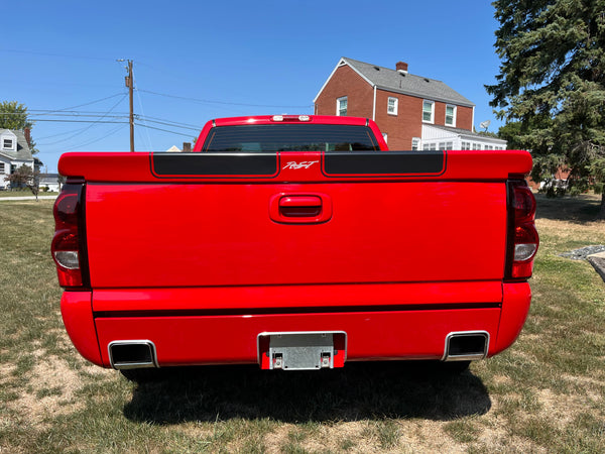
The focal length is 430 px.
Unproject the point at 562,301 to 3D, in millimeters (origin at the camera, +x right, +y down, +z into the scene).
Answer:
(3332, 951, 5496)

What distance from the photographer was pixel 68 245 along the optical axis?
6.81 ft

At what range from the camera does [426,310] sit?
2.19 metres

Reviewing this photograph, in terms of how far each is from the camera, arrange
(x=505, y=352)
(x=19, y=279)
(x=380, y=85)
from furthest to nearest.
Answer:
(x=380, y=85) → (x=19, y=279) → (x=505, y=352)

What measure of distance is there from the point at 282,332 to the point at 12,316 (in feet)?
13.2

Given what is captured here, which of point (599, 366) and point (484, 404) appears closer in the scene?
point (484, 404)

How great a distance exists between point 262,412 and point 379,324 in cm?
115

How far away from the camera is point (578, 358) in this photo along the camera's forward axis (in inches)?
146

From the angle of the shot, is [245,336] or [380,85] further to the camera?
[380,85]

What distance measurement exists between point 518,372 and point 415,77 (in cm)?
3338

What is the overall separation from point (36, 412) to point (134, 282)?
1593 mm

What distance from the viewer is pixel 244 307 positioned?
213 centimetres

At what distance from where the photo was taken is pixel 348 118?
394cm

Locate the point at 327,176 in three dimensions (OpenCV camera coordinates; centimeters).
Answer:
(12, -25, 211)

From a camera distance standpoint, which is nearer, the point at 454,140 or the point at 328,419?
the point at 328,419

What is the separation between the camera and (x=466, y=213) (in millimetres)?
2137

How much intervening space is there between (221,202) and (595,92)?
53.4 feet

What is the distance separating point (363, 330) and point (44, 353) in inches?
123

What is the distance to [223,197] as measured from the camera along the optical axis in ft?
6.82

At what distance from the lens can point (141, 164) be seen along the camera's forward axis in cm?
205

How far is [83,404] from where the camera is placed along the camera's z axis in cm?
297

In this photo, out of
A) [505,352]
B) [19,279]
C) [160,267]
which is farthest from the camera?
[19,279]

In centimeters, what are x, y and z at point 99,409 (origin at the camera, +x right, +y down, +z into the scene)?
(-136, 122, 286)
